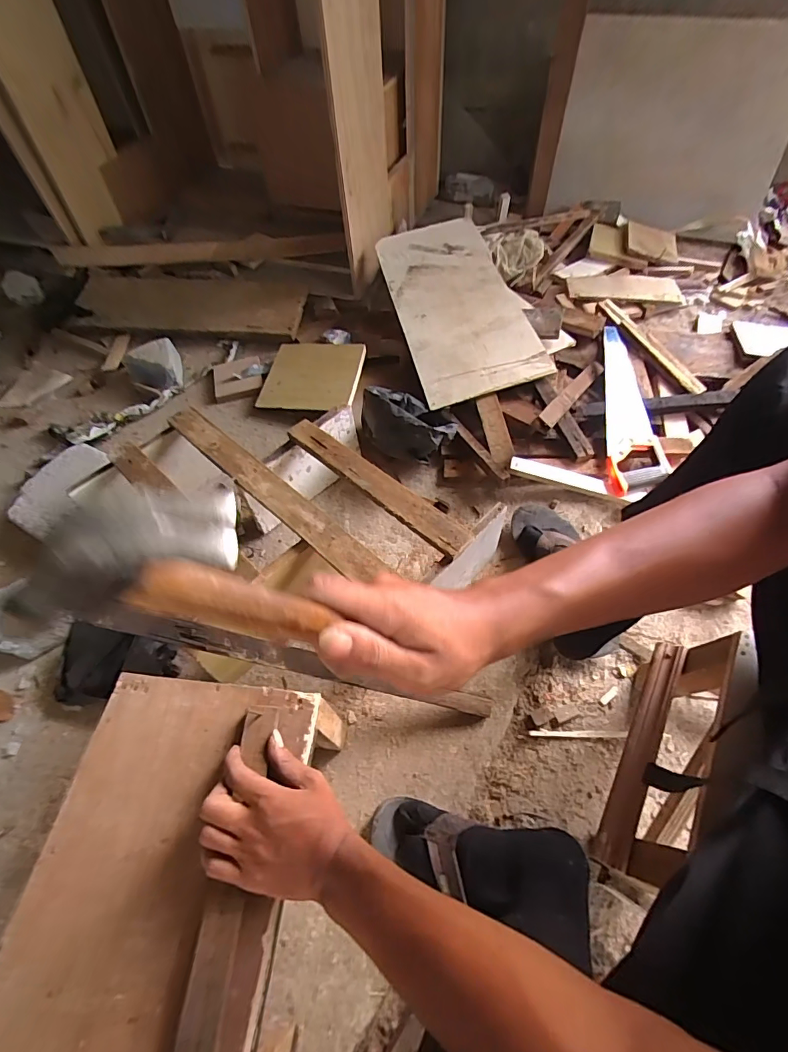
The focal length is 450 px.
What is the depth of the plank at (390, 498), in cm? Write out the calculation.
Edge pixels: (298, 423), (463, 547)
Actual size ~ 32.0 cm
Size in pixels = sqrt((463 - 298)**2 + (547 - 423)**2) = 206 px
Depth = focal length * actual size / size in pixels = 450 * 32.0 / 206 = 69.9 cm
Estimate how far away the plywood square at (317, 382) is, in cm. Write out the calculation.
Edge pixels: (255, 406), (365, 346)
Actual size ~ 28.9 cm
Size in pixels = sqrt((365 - 255)**2 + (406 - 346)**2) = 125 px
Depth = focal length * actual size / size in pixels = 450 * 28.9 / 125 = 104.0 cm
